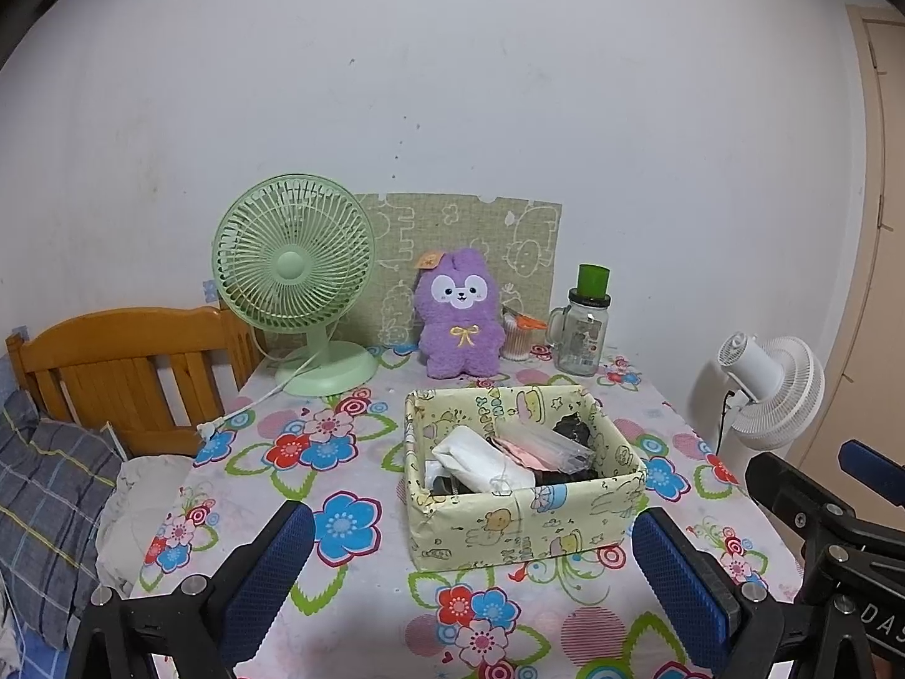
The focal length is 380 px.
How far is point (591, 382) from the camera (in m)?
0.626
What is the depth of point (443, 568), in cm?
30.1
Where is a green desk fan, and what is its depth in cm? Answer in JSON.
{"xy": [295, 283], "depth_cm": 41.6}
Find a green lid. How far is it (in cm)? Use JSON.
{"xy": [594, 281], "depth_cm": 57.2}
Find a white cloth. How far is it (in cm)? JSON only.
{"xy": [479, 464], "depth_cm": 30.3}
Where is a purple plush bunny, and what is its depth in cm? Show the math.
Location: (458, 319)
Edge pixels: (419, 319), (501, 310)
Span in pixels = sqrt((501 - 419)^2 + (319 - 310)^2) = 82 px
True span ≈ 13.4 cm
Depth = focal length * true span / span in pixels = 380 * 13.4 / 82 = 62.1 cm
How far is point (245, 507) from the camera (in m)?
0.346
